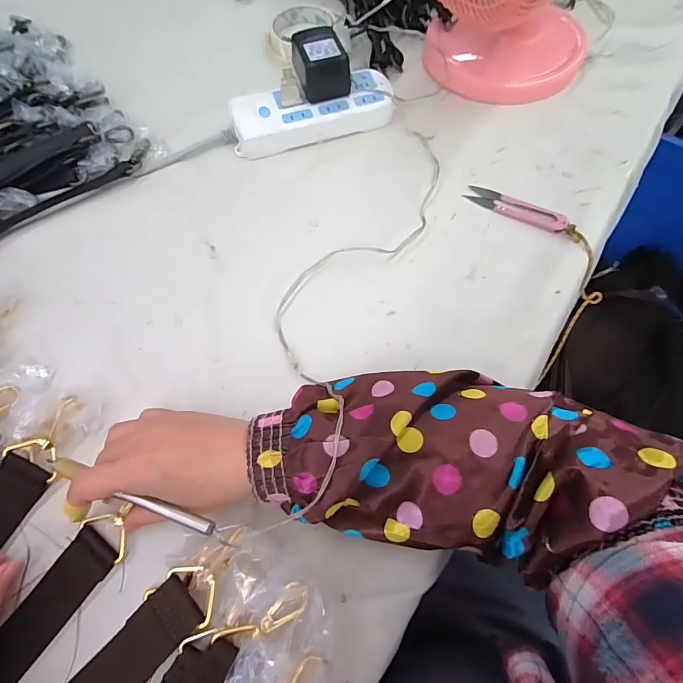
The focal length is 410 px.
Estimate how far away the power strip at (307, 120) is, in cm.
47.3
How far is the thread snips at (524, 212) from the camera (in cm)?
41.7
